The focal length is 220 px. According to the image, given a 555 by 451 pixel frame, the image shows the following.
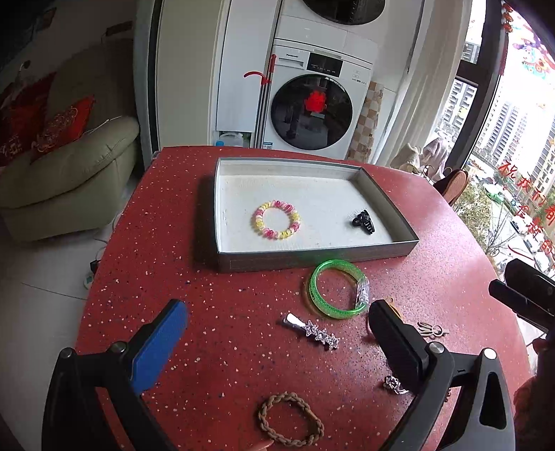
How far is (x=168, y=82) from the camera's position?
0.71 m

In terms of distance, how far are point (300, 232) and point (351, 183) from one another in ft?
0.68

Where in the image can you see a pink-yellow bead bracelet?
[276,220]

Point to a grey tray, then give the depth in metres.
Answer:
[311,257], 0.249 metres

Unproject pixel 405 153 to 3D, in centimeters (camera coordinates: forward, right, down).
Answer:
(90.6, 63.0, -36.2)

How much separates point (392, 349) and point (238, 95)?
132.3 centimetres

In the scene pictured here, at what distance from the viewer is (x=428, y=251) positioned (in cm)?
32.8

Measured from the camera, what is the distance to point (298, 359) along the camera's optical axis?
18.1 centimetres

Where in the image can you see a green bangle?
(337, 290)

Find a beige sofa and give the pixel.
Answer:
(70,173)

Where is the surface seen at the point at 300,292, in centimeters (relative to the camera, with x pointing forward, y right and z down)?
(23.8, 2.6, 7.6)

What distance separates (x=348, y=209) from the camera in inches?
14.25

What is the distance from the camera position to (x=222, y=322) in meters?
0.20

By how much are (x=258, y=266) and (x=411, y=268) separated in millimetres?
236

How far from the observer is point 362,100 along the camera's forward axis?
1122 mm

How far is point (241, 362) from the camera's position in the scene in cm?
17.1

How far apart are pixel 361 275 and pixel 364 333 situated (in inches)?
2.88

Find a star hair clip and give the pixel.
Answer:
(313,331)

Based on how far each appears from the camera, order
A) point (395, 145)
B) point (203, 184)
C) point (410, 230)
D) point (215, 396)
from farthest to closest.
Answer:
point (395, 145), point (203, 184), point (410, 230), point (215, 396)

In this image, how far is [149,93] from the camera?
73.4cm

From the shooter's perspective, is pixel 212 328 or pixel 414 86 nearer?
pixel 212 328

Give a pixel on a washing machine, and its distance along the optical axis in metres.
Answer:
[311,113], 1.171 metres

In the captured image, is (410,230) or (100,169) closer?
(410,230)
